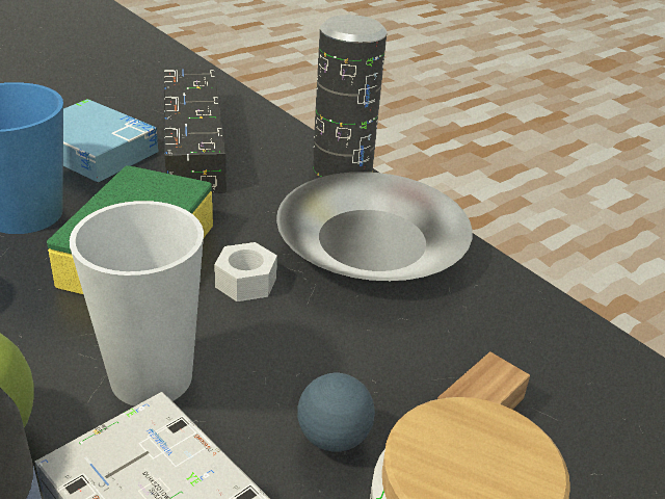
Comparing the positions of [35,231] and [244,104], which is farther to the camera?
[244,104]

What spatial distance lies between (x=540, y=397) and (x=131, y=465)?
0.854 ft

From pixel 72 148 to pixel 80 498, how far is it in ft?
1.30

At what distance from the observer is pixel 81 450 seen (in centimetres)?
34.1

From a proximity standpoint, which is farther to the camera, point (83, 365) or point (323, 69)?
point (323, 69)

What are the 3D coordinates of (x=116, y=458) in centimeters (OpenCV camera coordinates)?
(-9.3, 9.0, 33.8)

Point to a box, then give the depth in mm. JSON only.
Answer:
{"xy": [104, 140], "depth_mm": 663}

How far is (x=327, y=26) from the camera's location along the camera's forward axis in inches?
24.01

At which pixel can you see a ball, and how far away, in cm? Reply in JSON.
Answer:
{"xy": [336, 412], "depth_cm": 41.4}

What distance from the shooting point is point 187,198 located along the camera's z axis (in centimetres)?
57.1

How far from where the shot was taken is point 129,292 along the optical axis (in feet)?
1.30

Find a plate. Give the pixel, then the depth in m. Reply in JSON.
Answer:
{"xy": [374, 226], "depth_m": 0.621}

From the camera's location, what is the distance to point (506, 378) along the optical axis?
1.528 feet

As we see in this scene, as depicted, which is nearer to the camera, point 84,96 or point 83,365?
point 83,365

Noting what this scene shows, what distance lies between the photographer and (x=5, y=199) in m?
0.57

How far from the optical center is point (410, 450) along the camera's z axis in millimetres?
318

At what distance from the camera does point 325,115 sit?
0.64 metres

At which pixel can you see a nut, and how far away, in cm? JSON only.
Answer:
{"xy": [245, 280], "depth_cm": 53.2}

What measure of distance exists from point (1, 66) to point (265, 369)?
53.8 cm

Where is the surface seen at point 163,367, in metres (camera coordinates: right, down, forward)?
(-0.095, 0.066, 0.440)

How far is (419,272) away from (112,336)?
0.733ft
